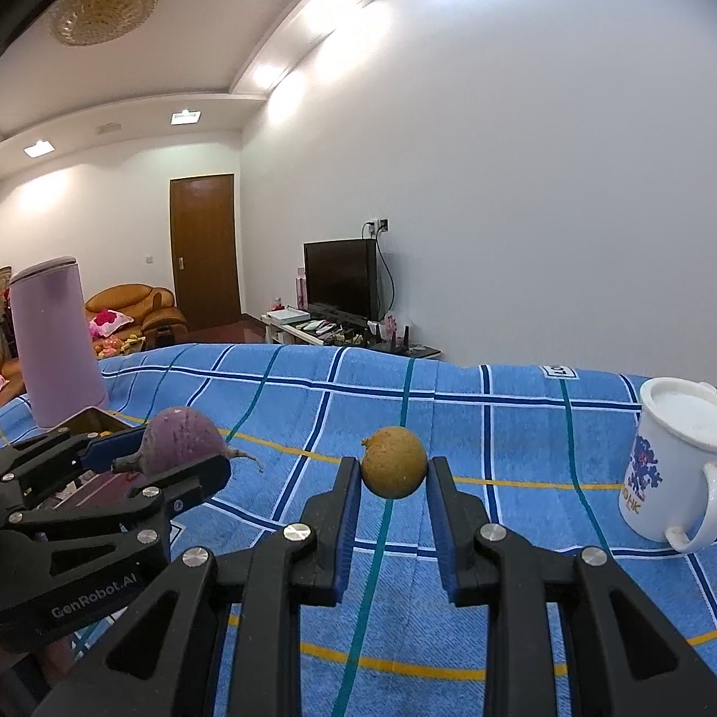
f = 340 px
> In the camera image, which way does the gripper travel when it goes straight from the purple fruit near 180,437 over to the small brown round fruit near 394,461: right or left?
right
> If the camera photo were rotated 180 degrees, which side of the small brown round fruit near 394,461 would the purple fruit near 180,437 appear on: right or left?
right
